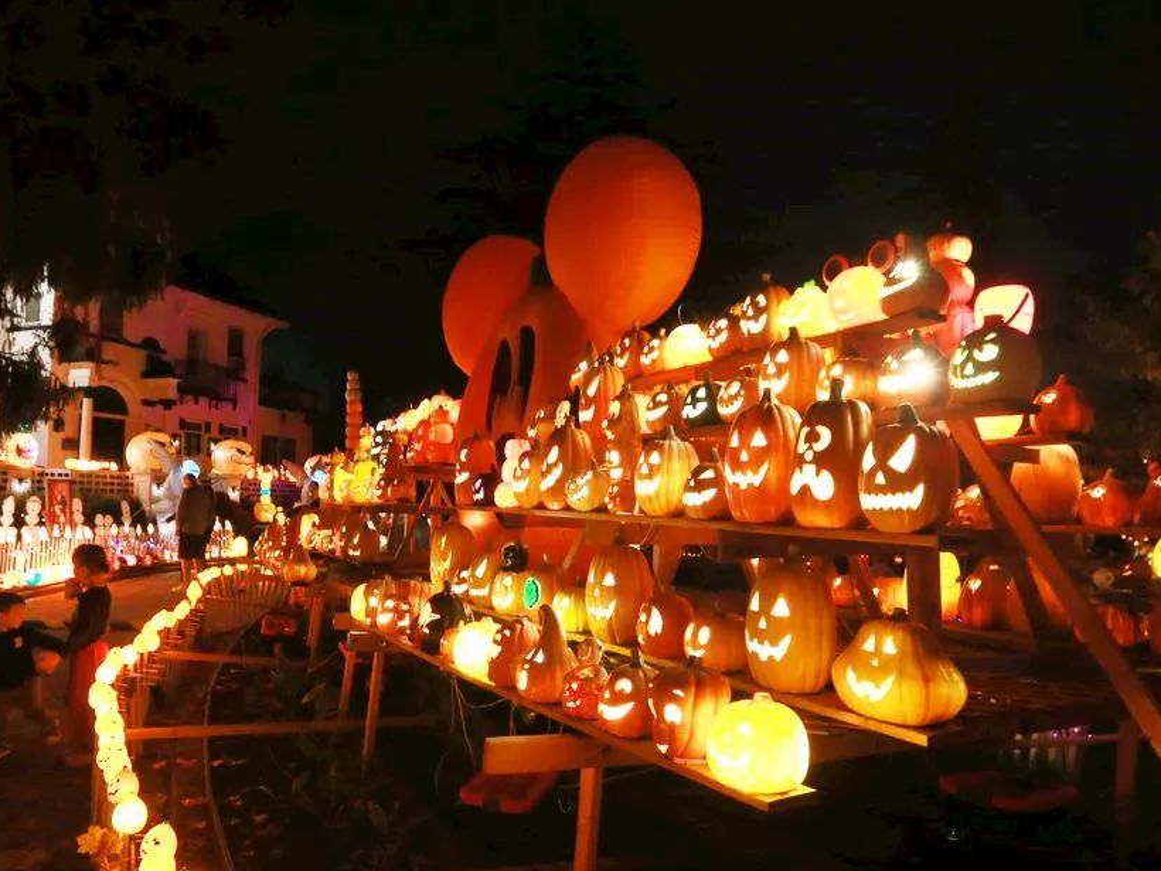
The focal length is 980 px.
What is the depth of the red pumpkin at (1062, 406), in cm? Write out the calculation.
Opposite edges: (1031, 416), (1094, 416)
Real size ~ 21.6 cm
Size in the image = 1094 - 1031 = 63 px
Depth = focal length * real size / size in the image = 980 * 21.6 / 63 = 336.0 cm
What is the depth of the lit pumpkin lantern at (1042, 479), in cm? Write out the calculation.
Opposite edges: (1047, 444), (1046, 524)
Real size ~ 32.2 cm
Size in the image = sqrt((1047 - 1046)**2 + (524 - 444)**2) = 80 px
Depth = focal length * real size / size in the image = 980 * 32.2 / 80 = 394.5 cm
